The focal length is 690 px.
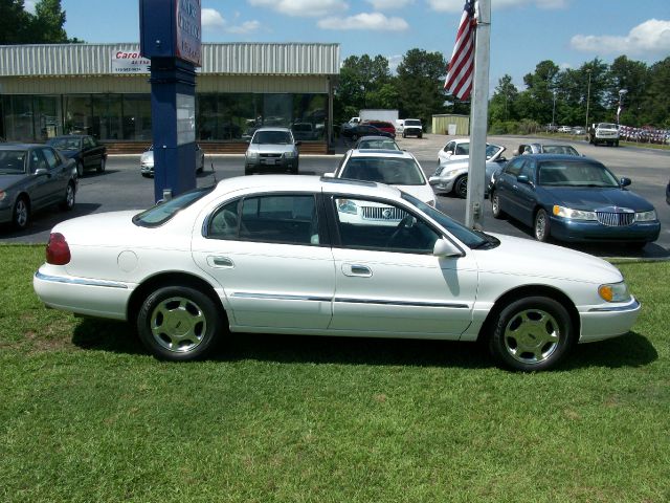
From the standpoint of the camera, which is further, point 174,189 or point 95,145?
point 95,145

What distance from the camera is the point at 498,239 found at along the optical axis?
6062mm

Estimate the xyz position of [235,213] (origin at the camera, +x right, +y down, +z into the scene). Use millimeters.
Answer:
(-781, -299, 5387)

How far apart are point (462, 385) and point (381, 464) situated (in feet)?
4.58

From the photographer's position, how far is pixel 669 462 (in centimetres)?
396

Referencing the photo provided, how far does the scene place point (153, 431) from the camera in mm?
4164

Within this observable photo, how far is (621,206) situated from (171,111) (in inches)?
270

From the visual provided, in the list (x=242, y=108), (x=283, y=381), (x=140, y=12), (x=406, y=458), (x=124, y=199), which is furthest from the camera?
(x=242, y=108)

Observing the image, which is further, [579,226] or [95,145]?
[95,145]

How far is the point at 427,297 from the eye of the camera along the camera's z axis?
5.23 m

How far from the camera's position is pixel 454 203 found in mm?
17125

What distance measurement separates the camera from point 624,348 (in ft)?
19.7

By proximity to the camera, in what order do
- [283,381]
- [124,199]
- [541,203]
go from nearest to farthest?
[283,381] < [541,203] < [124,199]

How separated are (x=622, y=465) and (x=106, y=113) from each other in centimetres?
3718

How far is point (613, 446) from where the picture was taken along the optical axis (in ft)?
13.6

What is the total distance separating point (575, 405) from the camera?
15.6 feet

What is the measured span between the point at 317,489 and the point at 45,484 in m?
1.40

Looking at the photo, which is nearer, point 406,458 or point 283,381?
point 406,458

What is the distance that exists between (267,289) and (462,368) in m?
1.64

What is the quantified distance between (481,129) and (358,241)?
14.1 feet

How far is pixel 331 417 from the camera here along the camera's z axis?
174 inches

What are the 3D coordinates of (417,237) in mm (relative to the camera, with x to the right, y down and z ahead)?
(638, -110, 5352)

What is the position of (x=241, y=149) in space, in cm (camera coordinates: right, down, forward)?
(-505, -550, 3716)
